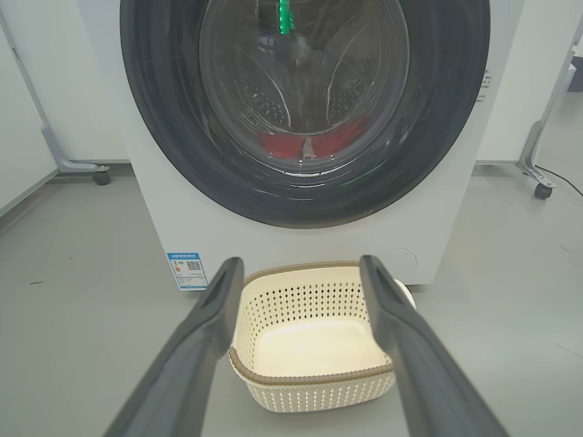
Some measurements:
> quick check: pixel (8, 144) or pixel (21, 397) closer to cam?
Pixel (21, 397).
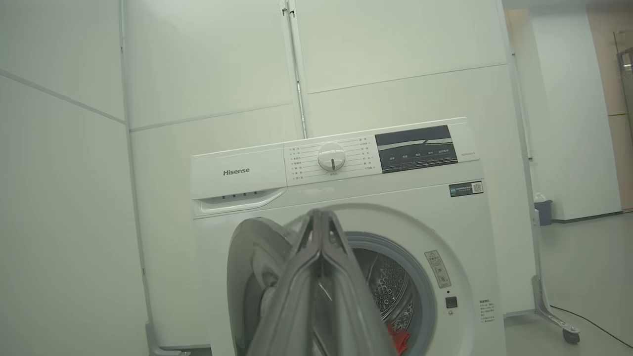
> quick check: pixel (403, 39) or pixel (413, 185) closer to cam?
Pixel (413, 185).
